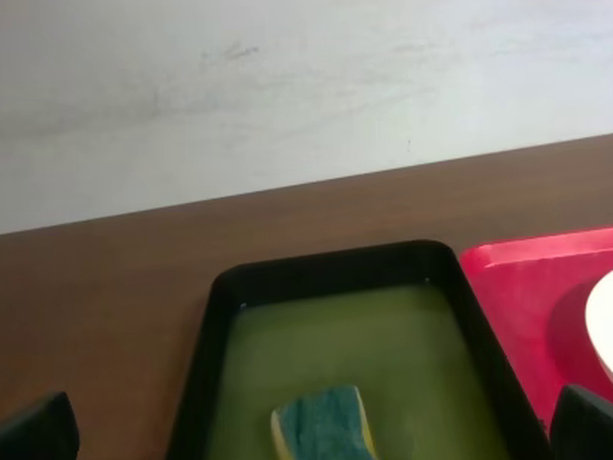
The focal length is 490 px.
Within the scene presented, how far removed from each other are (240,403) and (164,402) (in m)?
0.06

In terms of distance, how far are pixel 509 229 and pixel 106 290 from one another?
0.40 m

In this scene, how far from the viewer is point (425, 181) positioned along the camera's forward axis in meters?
0.59

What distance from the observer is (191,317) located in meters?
0.41

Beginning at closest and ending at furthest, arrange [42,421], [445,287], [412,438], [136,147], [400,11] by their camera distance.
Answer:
[42,421] → [412,438] → [445,287] → [400,11] → [136,147]

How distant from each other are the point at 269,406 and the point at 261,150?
0.39 meters

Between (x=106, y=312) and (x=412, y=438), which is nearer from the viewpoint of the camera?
(x=412, y=438)

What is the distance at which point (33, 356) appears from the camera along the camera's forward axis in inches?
16.03

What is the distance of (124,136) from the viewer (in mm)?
617

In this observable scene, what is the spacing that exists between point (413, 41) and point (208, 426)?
47.9 centimetres

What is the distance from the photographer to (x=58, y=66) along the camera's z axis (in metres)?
0.58

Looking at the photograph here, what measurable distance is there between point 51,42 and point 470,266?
52.3 cm

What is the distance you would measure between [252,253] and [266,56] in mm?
240

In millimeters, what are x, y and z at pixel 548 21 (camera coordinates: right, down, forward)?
(286, -245, 566)

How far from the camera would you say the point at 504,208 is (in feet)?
1.65

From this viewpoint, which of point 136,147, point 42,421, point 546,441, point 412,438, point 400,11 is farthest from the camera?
point 136,147

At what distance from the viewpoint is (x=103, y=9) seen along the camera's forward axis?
55.3 centimetres

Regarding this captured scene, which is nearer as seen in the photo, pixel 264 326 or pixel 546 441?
pixel 546 441

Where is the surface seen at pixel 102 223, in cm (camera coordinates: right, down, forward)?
(-26.8, -0.9, 64.3)

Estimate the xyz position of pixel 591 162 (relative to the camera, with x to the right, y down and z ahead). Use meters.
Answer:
(0.339, -0.081, 0.566)

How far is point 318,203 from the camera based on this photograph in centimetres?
58.6

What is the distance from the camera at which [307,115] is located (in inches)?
24.04
